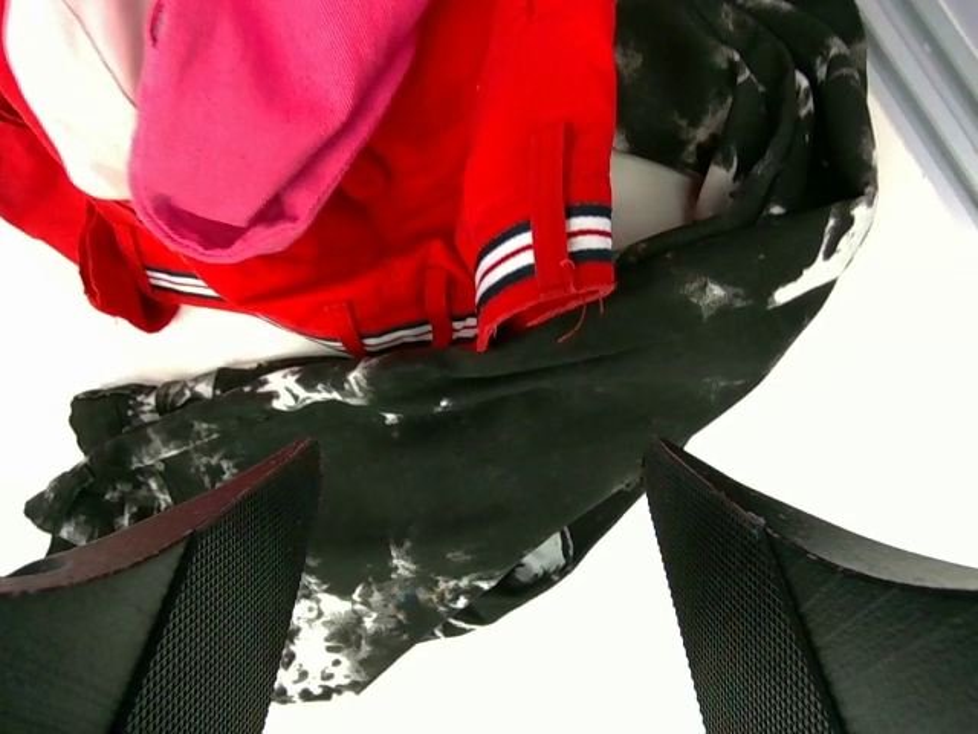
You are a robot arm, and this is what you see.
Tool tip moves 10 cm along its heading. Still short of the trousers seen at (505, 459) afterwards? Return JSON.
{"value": false}
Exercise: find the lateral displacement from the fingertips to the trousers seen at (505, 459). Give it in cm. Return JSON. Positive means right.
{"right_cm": 1.2}
